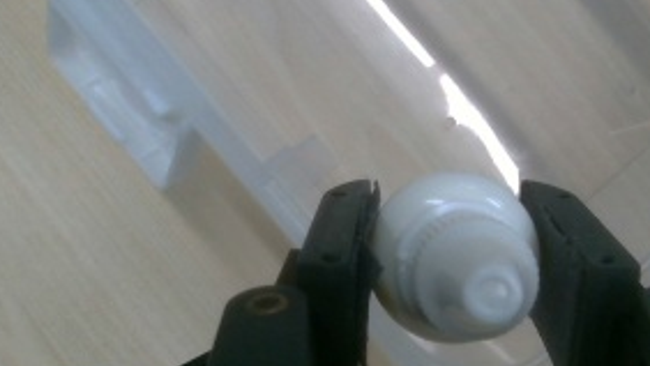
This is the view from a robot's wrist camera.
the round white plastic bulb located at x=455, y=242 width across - 3cm.
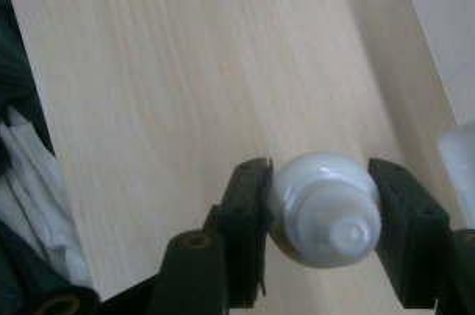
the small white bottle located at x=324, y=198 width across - 3cm.
